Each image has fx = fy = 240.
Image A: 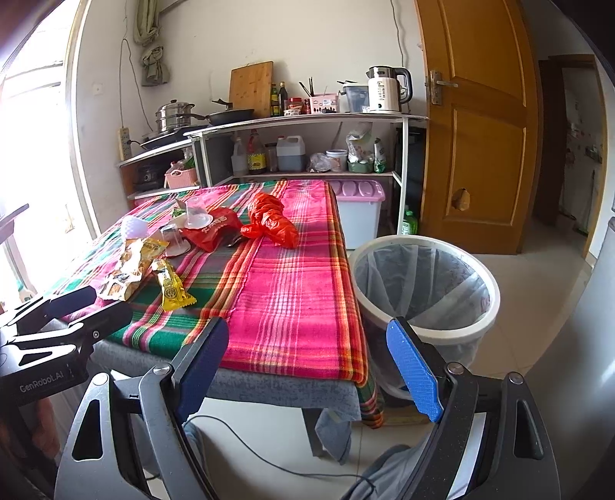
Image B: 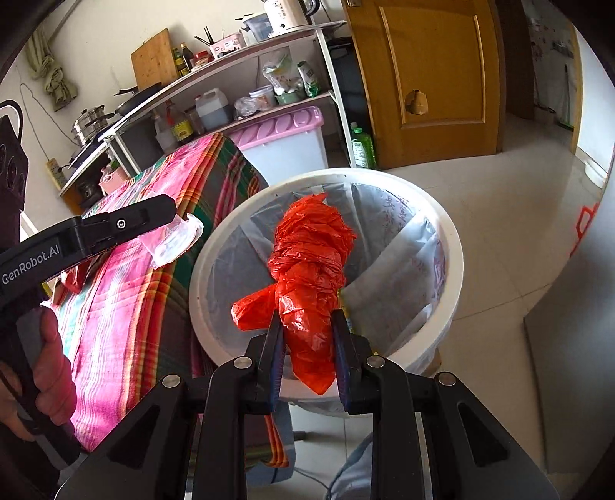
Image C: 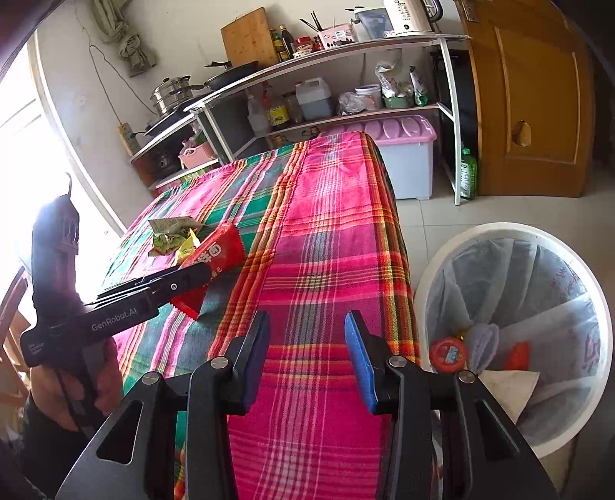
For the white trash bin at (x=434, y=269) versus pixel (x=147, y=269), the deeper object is pixel (x=147, y=269).
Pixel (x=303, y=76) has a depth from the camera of 38.0 inches.
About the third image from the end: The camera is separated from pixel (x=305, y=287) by 9.6 inches.
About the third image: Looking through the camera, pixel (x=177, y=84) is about 34.7 inches away.
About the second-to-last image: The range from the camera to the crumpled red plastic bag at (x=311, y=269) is 4.7 inches.
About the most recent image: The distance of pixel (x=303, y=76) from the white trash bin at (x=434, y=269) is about 48.7 inches.
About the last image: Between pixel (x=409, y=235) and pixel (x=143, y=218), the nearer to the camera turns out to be pixel (x=143, y=218).
